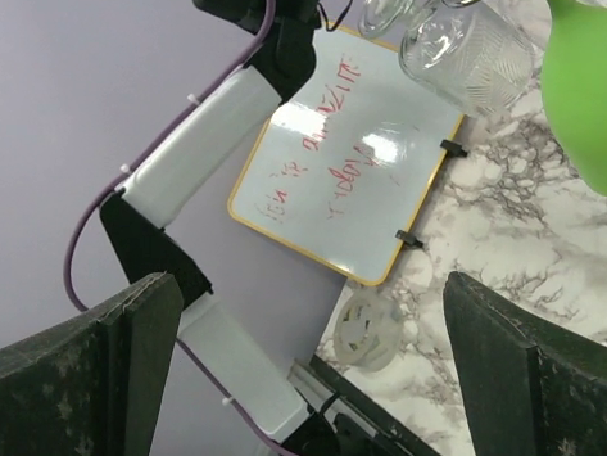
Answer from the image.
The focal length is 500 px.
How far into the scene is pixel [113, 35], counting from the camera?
758 millimeters.
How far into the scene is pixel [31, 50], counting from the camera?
721 millimeters.
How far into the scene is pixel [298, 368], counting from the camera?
900 millimeters.
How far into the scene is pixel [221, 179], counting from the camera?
833 millimeters.
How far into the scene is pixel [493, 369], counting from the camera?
103 millimeters.
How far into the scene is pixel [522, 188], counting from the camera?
609 millimeters.
